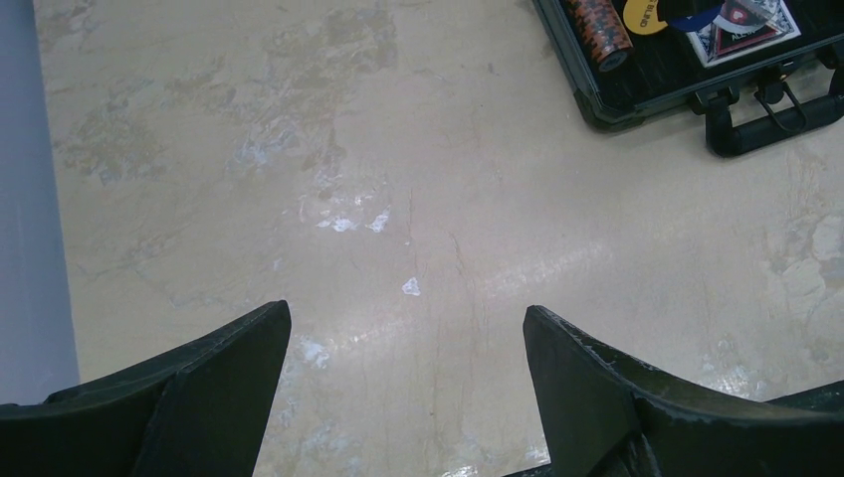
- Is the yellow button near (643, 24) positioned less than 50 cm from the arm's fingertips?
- Yes
